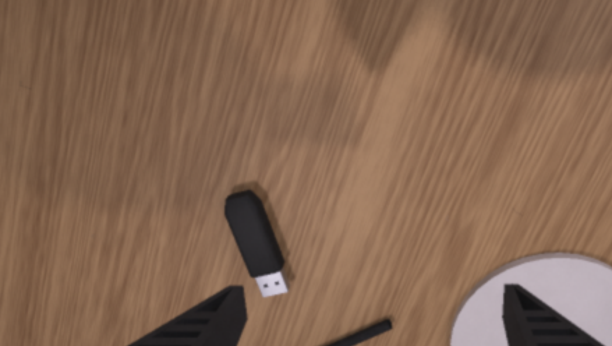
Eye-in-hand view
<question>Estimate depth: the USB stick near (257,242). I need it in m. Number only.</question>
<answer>0.213</answer>
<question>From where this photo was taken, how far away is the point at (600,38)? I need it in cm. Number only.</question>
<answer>15.6</answer>
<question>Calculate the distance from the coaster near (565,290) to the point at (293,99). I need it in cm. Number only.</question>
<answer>14.9</answer>
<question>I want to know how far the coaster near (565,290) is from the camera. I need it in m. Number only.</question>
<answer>0.199</answer>
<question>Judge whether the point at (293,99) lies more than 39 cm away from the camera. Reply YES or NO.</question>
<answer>NO</answer>
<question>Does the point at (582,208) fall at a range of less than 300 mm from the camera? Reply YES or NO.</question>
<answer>YES</answer>
